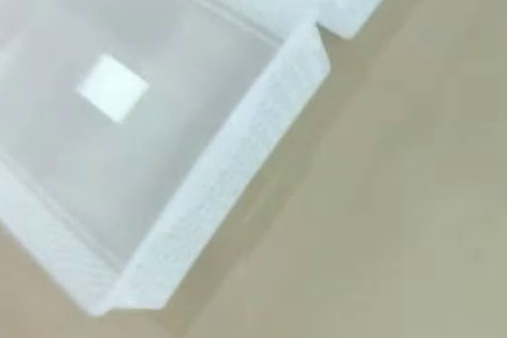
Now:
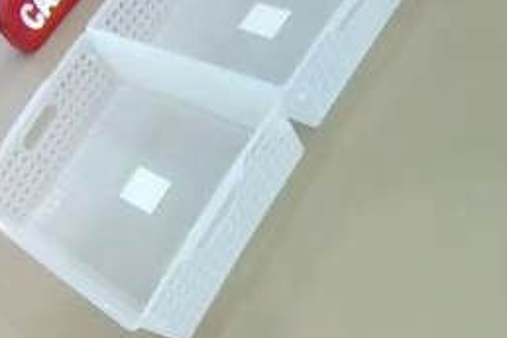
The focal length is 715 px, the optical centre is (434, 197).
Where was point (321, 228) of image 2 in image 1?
[348, 183]
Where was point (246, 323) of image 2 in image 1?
[241, 295]
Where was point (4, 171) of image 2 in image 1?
out of view
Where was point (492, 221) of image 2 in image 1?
out of view
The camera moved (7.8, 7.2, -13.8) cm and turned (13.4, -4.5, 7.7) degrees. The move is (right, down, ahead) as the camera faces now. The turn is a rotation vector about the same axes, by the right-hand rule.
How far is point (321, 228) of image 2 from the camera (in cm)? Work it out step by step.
Same point in image 1: (348, 183)
Lens distortion: small
Corrected for the turn = (348, 183) rotated by (-13.4, 4.5, -7.7) degrees = (414, 360)
Shift in y = 360 - 228 = 132 px
Pixels from centre = 360 - 197 = 163 px
Depth = (focal length * move down - pixels from centre * move ahead) / shift = (715 * 7.2 - 163 * (-13.8)) / 132 = (5148 - (-2249.4)) / 132 = 7397.4 / 132 = 56.0 cm
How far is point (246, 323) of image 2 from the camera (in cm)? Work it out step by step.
Same point in image 1: (241, 295)
Lens distortion: too large to triangulate
Depth ≈ 54.4 cm
